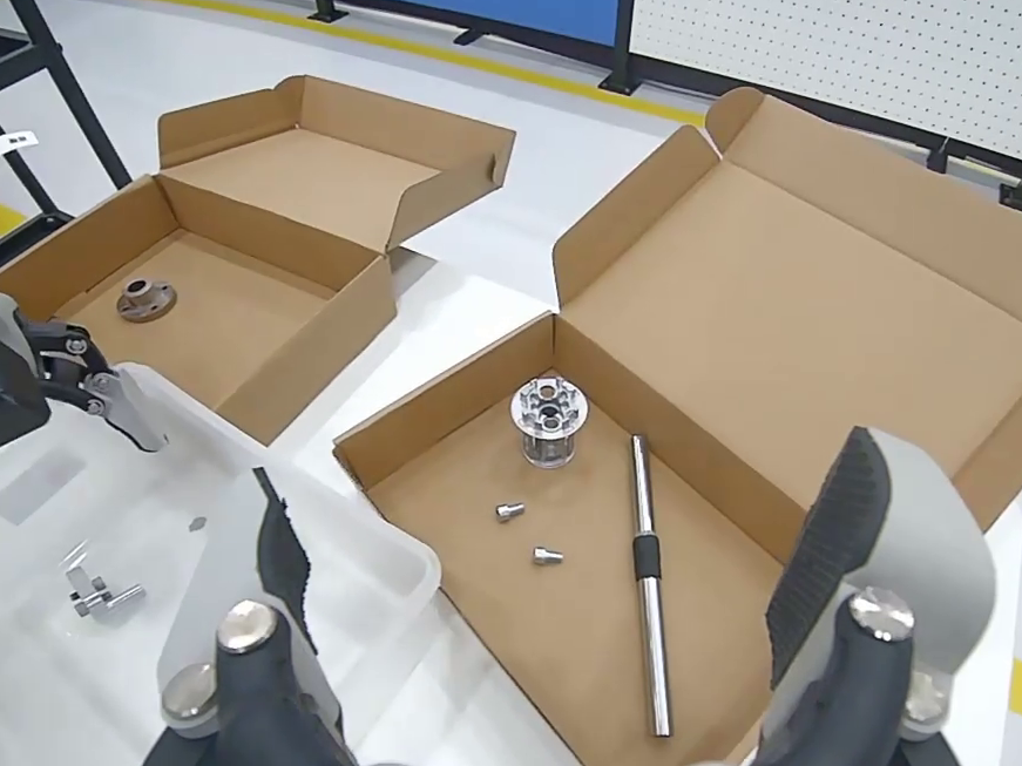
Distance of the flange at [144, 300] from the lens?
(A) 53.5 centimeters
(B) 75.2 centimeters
(A) 53.5 centimeters
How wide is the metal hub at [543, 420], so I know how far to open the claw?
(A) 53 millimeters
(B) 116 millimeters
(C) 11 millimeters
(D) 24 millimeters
(A) 53 millimeters
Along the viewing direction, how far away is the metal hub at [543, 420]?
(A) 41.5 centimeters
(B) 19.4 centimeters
(A) 41.5 centimeters
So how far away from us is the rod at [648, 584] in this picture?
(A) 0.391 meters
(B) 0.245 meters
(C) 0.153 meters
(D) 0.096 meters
(A) 0.391 meters
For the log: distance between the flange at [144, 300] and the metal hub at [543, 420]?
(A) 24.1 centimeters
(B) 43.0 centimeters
(B) 43.0 centimeters
